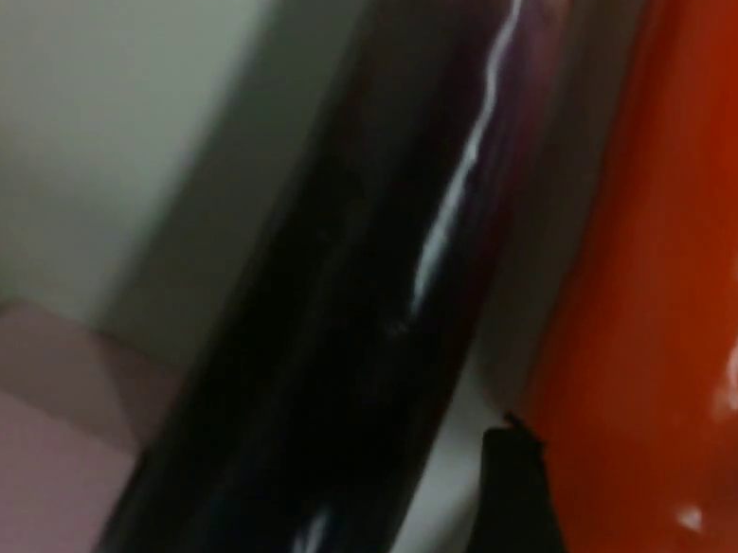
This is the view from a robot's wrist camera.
is the surface at <56, 525> further away than 90 millimeters from cam
Reply YES or NO.
Answer: YES
Please determine how far apart the surface at <603, 457> and the orange-red carrot at <699, 238> are. Report lengths in mm. Number only.
Answer: 34
Distance from camera to the dark purple eggplant at <378, 283>: does it exceed 80 millimeters? Reply YES or NO.
Answer: YES
Tell me if the orange-red carrot at <699, 238> is nearer to the camera than 80 millimeters. Reply YES or NO.
Answer: NO
Depth estimate for the surface at <251, 152>, please. Report lengths in mm. Number only.
Answer: 150
